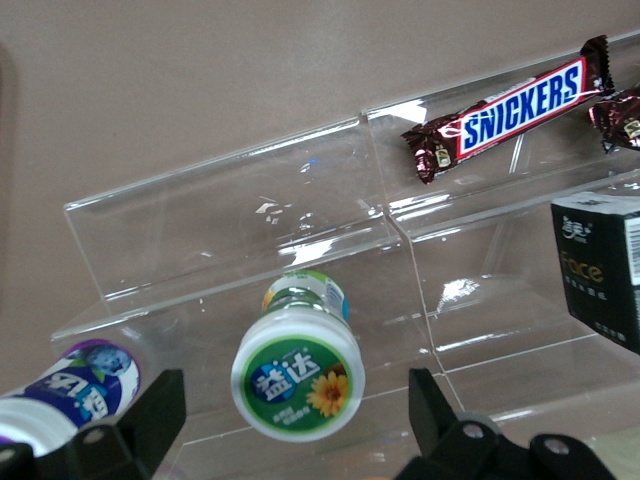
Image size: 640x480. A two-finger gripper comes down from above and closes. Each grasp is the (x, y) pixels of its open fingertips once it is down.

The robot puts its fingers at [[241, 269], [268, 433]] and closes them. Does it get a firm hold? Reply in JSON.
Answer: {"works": true}

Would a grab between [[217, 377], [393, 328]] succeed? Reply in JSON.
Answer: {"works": true}

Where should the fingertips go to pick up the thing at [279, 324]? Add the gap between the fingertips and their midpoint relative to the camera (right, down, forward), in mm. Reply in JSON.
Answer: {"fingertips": [[221, 340], [380, 363]], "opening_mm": 77, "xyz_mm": [-11, 53, 184]}

